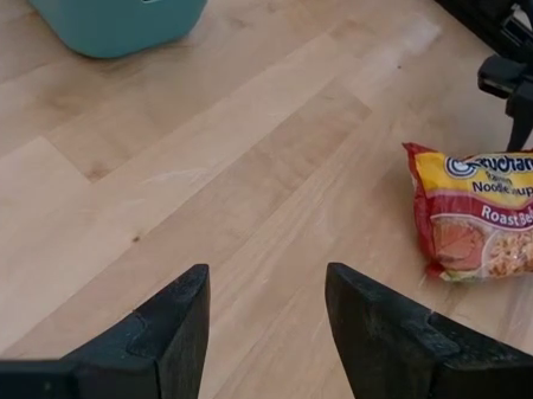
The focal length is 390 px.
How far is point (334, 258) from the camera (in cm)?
27.2
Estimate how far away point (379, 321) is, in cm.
7.3
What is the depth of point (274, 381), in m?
0.22
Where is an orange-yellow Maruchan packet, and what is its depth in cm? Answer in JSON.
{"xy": [486, 208], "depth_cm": 29.0}
